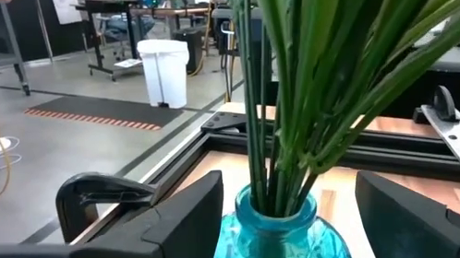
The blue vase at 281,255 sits 2.5 cm from the gripper's fingertips.
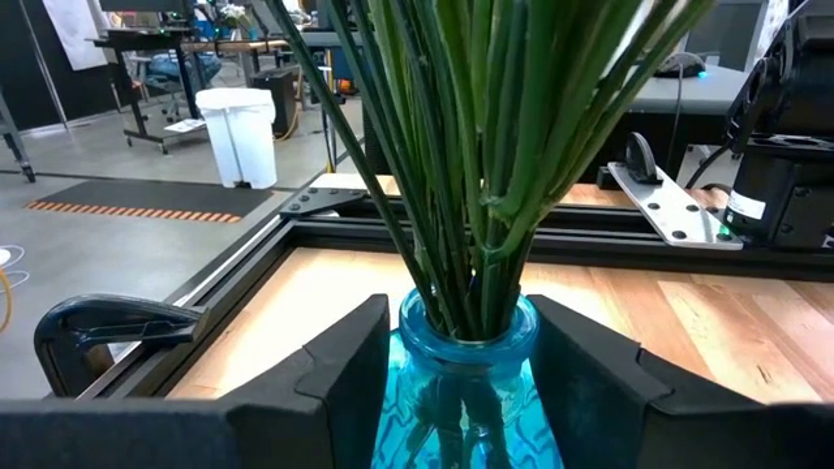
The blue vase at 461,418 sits 2.6 cm from the gripper's fingertips.
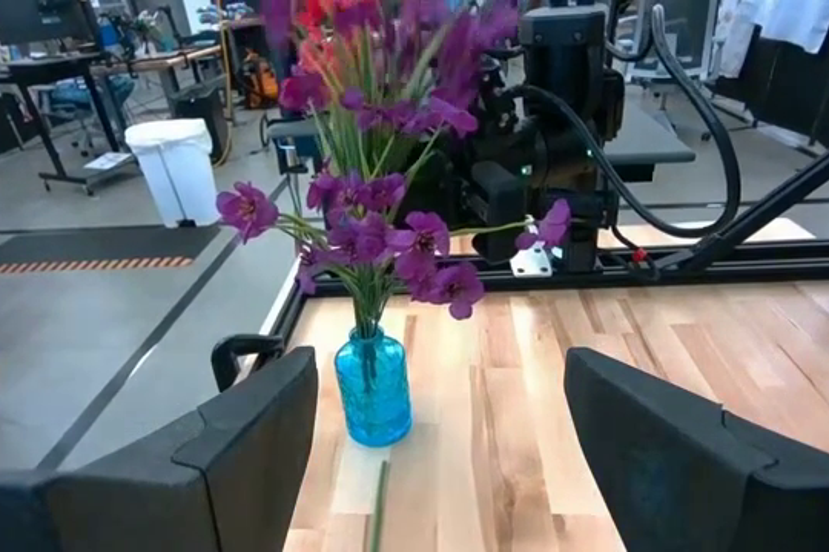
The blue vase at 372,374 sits 32.4 cm from the gripper's fingertips.
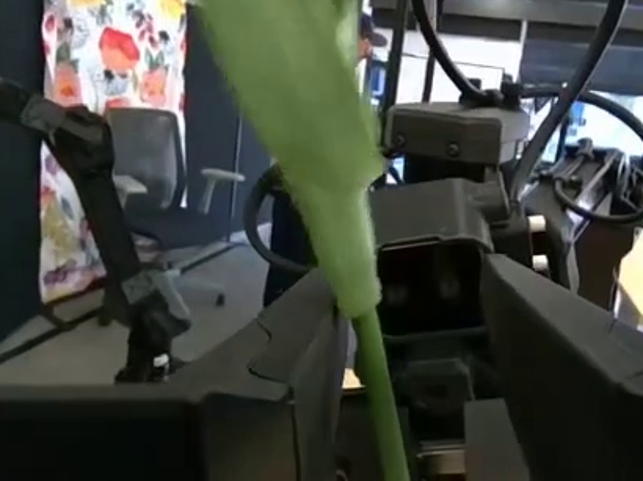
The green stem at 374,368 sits 2.2 cm from the gripper's fingertips.
